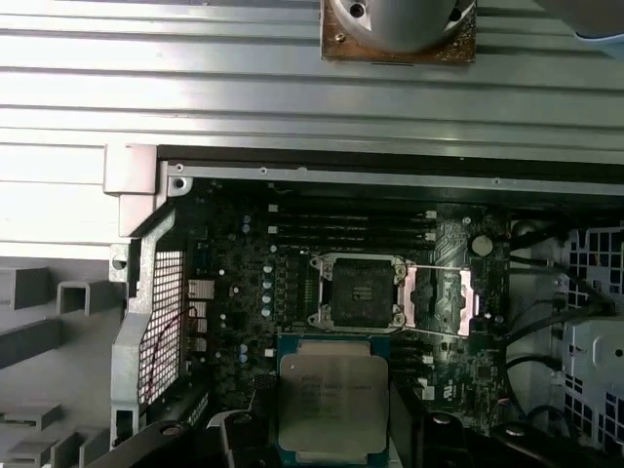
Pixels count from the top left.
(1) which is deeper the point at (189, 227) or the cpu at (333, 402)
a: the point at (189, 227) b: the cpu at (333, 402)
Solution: a
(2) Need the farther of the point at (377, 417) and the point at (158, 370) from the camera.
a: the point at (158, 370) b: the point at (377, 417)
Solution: a
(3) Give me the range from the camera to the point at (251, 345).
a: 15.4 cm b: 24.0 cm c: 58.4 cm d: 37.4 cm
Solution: d
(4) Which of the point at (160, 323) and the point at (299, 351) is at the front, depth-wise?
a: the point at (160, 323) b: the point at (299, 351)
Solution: b
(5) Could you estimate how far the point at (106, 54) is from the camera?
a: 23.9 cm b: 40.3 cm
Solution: b
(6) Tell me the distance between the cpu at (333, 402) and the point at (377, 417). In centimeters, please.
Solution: 1.8 cm.
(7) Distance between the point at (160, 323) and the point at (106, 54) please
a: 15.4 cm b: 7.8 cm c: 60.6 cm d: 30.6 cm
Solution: d
